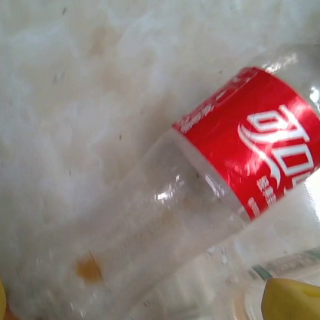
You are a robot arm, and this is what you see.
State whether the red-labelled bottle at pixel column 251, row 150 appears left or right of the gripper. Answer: Right.
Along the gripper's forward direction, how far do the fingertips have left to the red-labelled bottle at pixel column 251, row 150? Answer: Approximately 4.7 cm.
